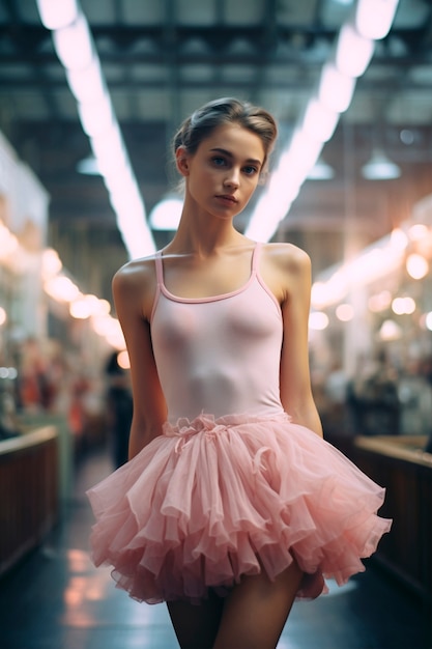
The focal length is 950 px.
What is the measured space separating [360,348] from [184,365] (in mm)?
7190

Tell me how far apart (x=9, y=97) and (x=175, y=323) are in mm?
7335

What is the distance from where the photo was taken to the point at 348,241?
884cm

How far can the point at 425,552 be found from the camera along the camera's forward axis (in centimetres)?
456

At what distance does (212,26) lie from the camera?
7.80 metres

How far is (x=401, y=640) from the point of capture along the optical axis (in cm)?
386

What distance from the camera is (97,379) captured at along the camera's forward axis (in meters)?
10.0

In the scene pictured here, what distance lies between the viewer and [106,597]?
4.70 m

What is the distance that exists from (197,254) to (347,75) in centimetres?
483

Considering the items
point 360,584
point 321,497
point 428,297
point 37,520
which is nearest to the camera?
point 321,497

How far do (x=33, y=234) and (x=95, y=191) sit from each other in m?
0.74

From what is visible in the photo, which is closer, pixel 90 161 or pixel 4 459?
pixel 4 459

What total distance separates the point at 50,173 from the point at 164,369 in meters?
7.56

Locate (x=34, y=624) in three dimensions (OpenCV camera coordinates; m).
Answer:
(-0.79, 1.31, 4.13)

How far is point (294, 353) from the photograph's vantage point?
5.92ft

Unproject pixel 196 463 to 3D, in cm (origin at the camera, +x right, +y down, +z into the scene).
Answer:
(-3, 24, 162)

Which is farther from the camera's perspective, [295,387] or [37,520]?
[37,520]

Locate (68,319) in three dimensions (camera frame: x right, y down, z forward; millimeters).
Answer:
(-1515, -48, 9750)

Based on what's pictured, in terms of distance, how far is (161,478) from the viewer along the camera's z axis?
5.30ft

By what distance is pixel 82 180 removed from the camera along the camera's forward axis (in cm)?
855

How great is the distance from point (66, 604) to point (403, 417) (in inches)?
170

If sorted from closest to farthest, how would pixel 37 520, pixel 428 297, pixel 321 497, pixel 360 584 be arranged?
pixel 321 497 < pixel 360 584 < pixel 37 520 < pixel 428 297

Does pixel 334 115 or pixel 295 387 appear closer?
pixel 295 387
